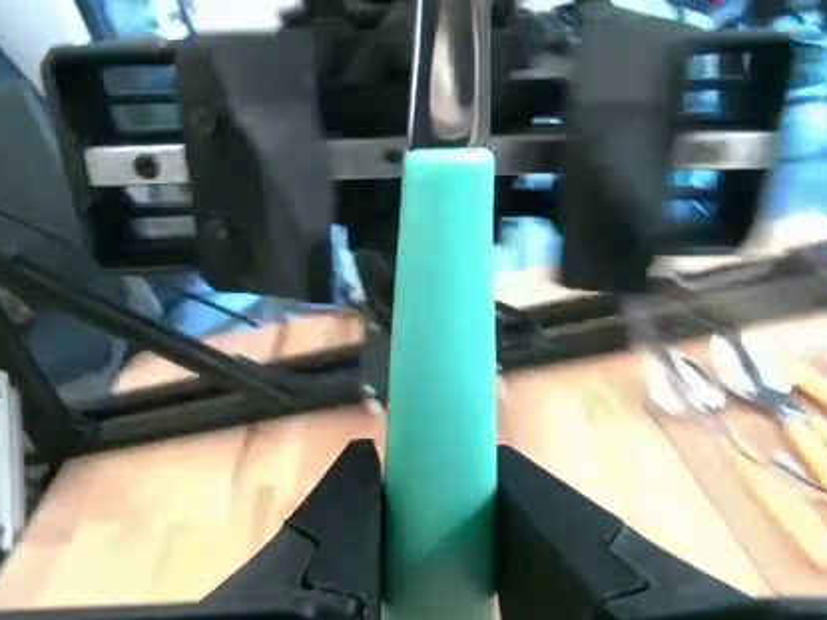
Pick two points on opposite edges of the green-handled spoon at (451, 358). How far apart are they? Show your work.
Physical size: about 1.4 cm
Opposite edges: (390, 357), (494, 360)
Size in pixels = sqrt((494 - 390)^2 + (360 - 357)^2) = 104 px
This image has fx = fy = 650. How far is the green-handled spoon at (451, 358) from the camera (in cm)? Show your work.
Distance = focal length * physical size / size in pixels = 650 * 1.4 / 104 = 8.7 cm
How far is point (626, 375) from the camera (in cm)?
51.6
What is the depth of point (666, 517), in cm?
39.5
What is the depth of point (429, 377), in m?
0.09
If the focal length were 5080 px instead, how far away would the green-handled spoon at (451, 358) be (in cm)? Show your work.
Distance = focal length * physical size / size in pixels = 5080 * 1.4 / 104 = 68.4 cm
